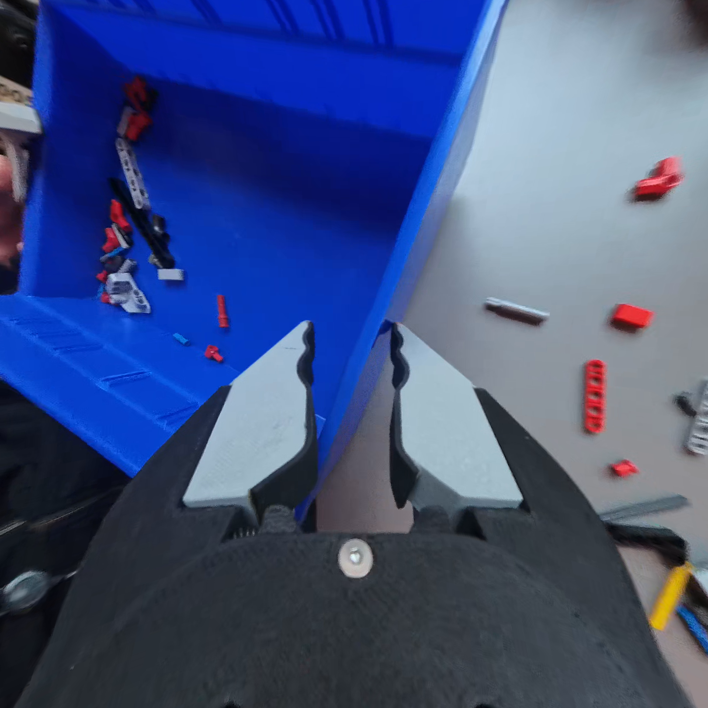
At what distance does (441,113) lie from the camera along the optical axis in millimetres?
151

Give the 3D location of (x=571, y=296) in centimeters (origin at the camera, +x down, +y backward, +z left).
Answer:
(-3.2, -16.8, -12.3)

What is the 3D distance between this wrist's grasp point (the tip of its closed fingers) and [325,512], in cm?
14.2

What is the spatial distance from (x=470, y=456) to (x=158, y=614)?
0.065 metres

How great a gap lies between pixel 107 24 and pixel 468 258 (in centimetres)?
25.7

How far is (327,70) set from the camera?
149mm

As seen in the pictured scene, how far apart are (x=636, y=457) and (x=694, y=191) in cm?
14.1

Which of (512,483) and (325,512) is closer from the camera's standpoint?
(512,483)

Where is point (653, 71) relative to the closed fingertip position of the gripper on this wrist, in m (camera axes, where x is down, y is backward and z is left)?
(-0.135, -0.004, -0.159)

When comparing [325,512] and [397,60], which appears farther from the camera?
[325,512]

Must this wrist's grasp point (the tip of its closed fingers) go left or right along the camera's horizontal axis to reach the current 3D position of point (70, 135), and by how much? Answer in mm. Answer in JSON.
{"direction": "left", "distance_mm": 196}

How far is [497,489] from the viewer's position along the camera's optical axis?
6.5 cm

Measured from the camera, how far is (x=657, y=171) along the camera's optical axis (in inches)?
6.15

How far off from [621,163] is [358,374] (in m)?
0.188

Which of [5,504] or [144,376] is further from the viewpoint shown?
[5,504]

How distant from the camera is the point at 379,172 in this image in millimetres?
177

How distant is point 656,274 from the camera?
0.157 metres

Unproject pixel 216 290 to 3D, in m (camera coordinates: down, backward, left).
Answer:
(-0.048, -0.224, 0.104)

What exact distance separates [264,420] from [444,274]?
151mm

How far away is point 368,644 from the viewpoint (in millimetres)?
41

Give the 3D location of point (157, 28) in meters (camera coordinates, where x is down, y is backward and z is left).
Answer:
(-0.182, -0.166, 0.110)

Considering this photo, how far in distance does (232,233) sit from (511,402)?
8.54 inches

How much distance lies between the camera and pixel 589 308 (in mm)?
165

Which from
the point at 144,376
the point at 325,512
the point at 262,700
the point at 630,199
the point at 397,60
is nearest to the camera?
the point at 262,700

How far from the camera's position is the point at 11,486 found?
229mm

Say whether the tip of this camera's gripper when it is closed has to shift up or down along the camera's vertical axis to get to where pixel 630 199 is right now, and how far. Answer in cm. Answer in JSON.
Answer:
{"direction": "up", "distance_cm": 6.9}

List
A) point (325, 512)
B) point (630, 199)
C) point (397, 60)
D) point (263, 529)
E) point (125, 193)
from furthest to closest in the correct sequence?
1. point (125, 193)
2. point (325, 512)
3. point (630, 199)
4. point (397, 60)
5. point (263, 529)
